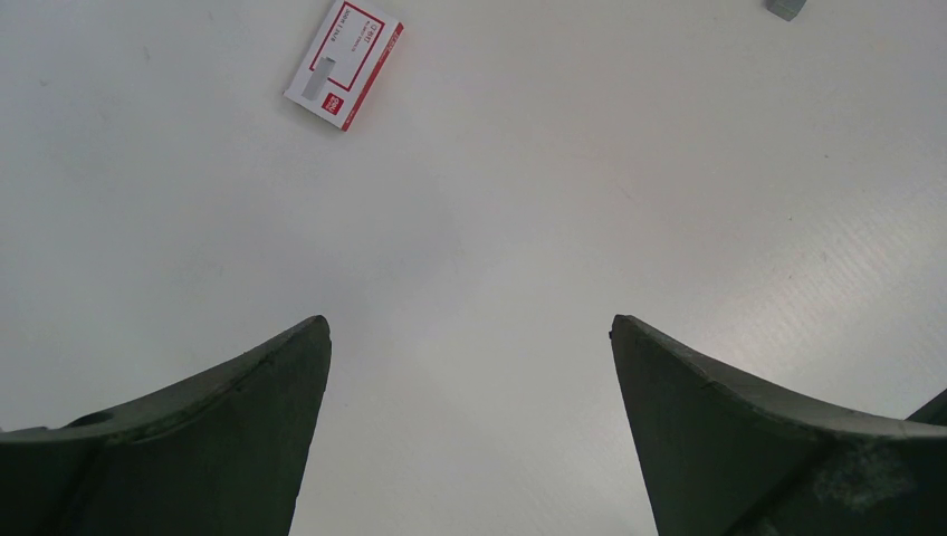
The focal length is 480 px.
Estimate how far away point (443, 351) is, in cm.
28.2
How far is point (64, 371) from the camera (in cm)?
30.8
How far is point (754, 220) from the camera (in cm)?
26.3
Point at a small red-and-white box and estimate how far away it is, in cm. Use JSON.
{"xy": [356, 38], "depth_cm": 27.0}
